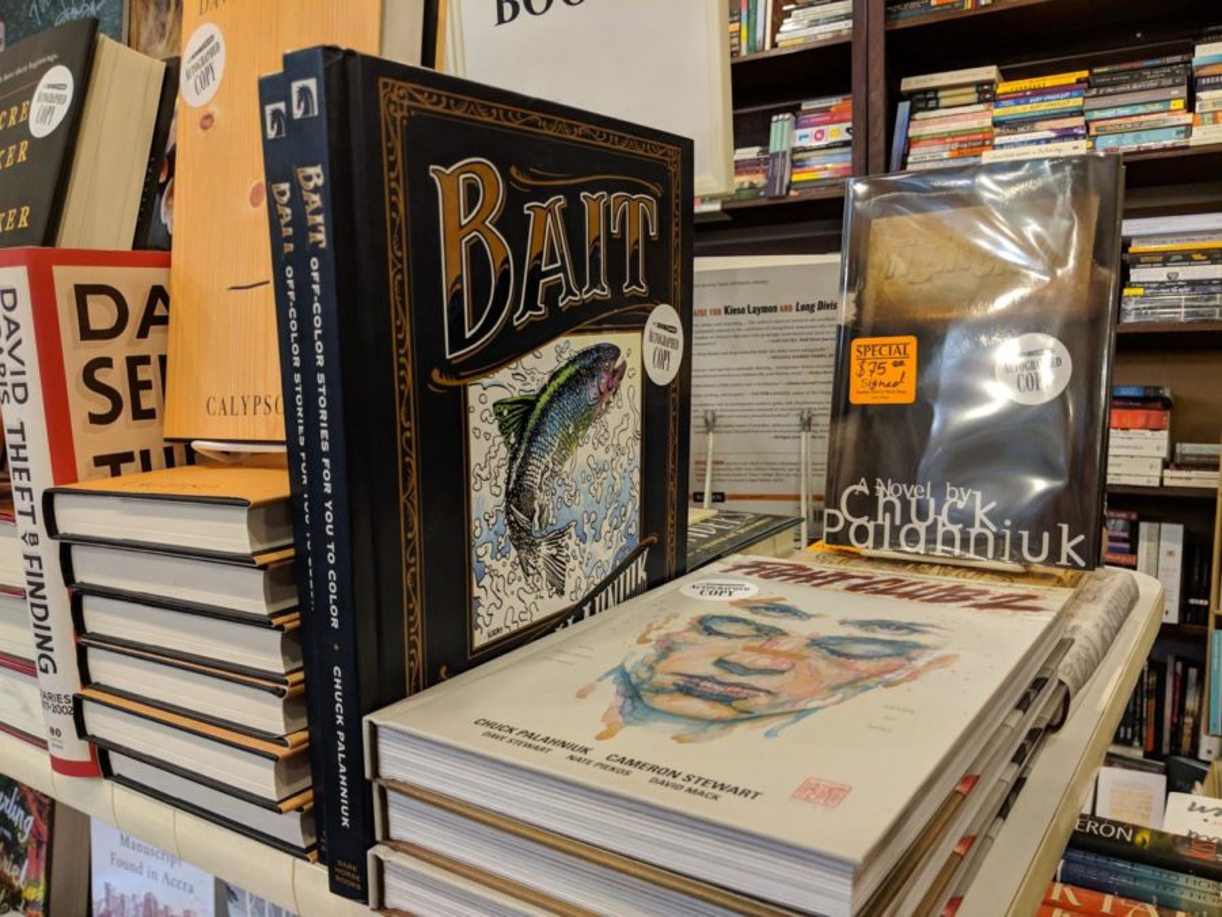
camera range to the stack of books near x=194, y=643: 42.3 cm
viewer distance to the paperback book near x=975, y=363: 59.9 cm
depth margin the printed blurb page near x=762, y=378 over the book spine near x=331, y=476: 44.2 cm
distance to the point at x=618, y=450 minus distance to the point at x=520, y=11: -21.9 cm
